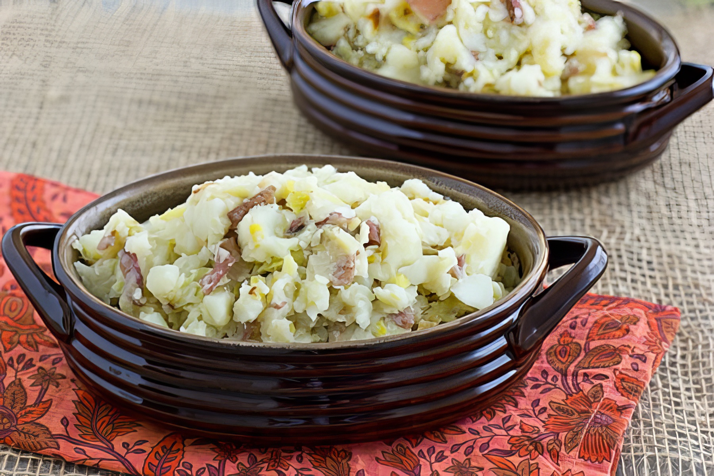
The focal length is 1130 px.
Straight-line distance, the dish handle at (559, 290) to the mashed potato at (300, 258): 88 mm.
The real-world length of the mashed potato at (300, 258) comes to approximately 149 mm.
